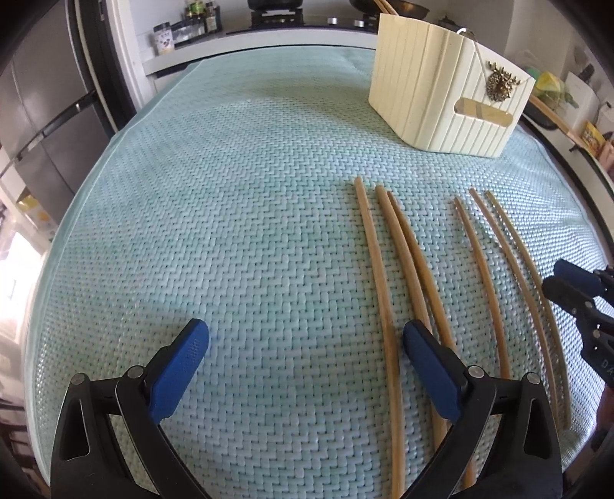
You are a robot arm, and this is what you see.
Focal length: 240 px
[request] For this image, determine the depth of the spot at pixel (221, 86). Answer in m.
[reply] 0.294 meters
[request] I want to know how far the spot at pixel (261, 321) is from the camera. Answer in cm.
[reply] 11.6 centimeters
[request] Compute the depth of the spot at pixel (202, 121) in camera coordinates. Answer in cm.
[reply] 22.7 centimeters
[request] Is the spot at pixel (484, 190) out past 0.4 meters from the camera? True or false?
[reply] False
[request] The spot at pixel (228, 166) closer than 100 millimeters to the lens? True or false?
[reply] False
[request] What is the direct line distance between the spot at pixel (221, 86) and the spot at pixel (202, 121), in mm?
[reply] 133 millimeters
